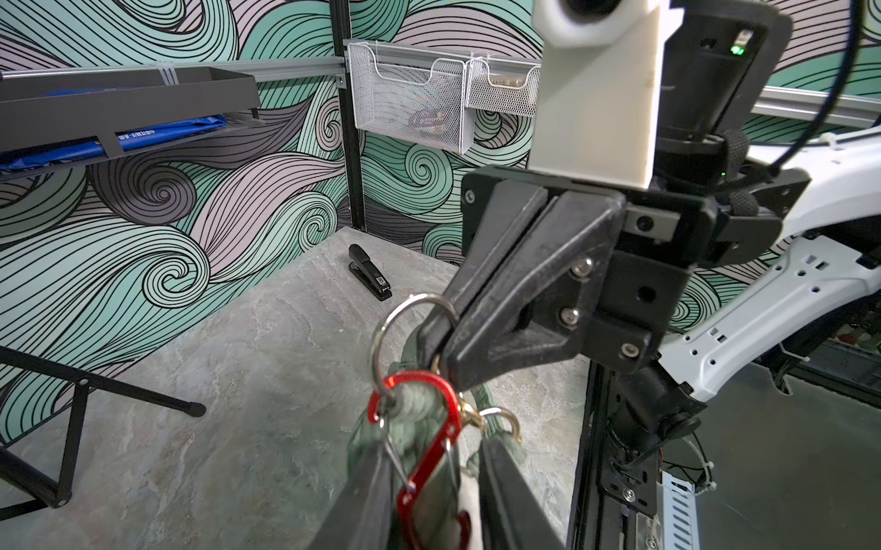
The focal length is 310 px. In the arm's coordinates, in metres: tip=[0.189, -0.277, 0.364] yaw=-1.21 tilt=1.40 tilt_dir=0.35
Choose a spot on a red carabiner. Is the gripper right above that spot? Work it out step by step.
Red carabiner: at (451, 428)
Going straight down, the gripper lands at: (435, 454)
Error right in the image ≈ 0.004 m
Error up in the image ≈ 0.002 m
Image right, in the arm's axes = (cos(yaw), sin(yaw)) = (cos(-1.21), sin(-1.21)) = (0.353, -0.936)
Image up, in the arm's axes = (-sin(yaw), cos(yaw)) = (0.936, 0.353)
Move = error right × image right + error up × image up = 0.004 × (0.353, -0.936) + 0.002 × (0.936, 0.353) = (0.003, -0.003) m
Target = tip + move = (0.189, -0.277) + (0.003, -0.003) = (0.192, -0.280) m
Length of the move = √(0.003² + (-0.003)²) = 0.004 m
Lined up (within 0.02 m)? 0.004 < 0.02, so yes
